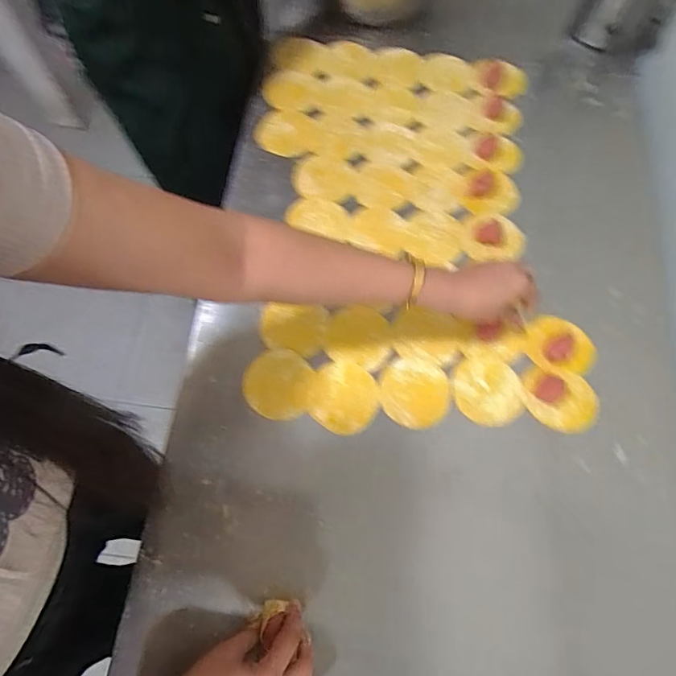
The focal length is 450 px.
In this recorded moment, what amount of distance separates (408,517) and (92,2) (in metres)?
0.72

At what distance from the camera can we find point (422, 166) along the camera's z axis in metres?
0.66

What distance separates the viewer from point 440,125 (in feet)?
2.24

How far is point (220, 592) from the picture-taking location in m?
0.46

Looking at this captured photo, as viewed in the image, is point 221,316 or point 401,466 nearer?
point 401,466

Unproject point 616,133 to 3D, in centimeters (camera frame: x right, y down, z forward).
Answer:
(42.2, -31.0, 68.6)

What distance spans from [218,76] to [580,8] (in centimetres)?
58.2

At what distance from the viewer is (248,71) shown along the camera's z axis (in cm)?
70.9

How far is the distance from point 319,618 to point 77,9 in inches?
30.50

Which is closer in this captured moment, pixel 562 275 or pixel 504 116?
pixel 562 275

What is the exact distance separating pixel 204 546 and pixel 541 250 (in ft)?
1.79

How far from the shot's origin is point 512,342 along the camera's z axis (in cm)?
56.2

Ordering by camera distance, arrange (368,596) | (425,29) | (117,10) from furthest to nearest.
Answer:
(425,29) → (117,10) → (368,596)

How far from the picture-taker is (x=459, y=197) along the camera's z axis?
0.64 meters

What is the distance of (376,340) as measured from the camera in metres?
0.56

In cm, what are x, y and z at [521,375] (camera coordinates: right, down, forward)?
(22.4, 4.6, 55.1)

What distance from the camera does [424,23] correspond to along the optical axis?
30.28 inches

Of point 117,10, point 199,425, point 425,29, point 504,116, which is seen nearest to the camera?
point 199,425

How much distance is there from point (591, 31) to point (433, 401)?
0.67 metres

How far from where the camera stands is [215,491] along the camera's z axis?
19.48 inches

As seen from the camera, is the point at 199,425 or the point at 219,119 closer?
the point at 199,425

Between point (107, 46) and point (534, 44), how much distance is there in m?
0.68

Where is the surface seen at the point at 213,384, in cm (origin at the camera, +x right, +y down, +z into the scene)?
(-14.8, 5.5, 53.6)
